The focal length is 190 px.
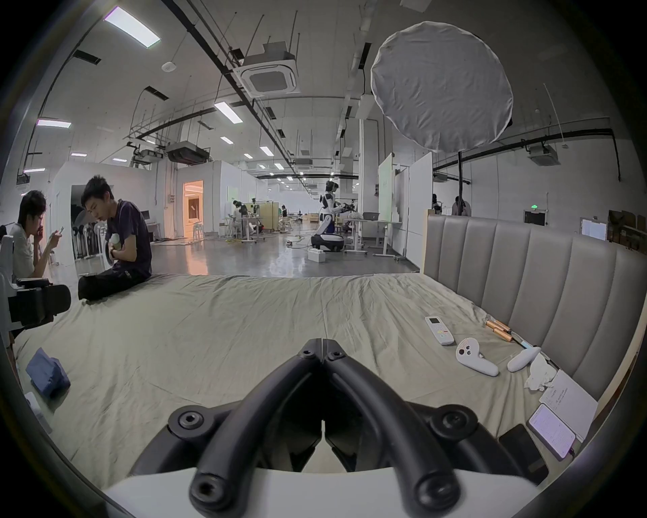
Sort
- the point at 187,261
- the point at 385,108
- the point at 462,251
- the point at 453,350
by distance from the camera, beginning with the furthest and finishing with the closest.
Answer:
1. the point at 187,261
2. the point at 385,108
3. the point at 462,251
4. the point at 453,350

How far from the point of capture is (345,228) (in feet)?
16.289

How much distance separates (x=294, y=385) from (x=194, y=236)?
704.8cm

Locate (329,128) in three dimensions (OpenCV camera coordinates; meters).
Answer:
(0.203, -4.940, 6.158)

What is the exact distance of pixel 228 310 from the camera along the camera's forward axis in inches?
24.27

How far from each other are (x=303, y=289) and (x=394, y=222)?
3205 millimetres

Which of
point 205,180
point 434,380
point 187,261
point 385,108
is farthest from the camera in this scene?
point 205,180

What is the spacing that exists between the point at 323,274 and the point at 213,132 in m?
7.046

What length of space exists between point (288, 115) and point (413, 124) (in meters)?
6.534

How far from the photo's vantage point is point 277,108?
5253 mm

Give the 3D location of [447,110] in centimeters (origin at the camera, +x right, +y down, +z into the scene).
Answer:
(68.9, -82.6, 69.8)

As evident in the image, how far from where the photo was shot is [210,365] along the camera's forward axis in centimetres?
35.0

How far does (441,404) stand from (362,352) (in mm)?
231

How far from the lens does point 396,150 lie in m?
5.539

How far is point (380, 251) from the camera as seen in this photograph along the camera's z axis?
13.720ft

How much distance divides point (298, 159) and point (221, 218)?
3.744m

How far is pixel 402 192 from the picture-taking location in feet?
11.342

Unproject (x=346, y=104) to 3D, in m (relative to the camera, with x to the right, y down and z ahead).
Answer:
(0.666, -4.519, 4.354)

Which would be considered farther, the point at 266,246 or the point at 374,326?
the point at 266,246

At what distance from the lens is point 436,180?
24.201 ft

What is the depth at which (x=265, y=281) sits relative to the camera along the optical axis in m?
0.910

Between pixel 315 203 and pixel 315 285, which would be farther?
pixel 315 203

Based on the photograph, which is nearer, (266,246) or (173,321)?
(173,321)
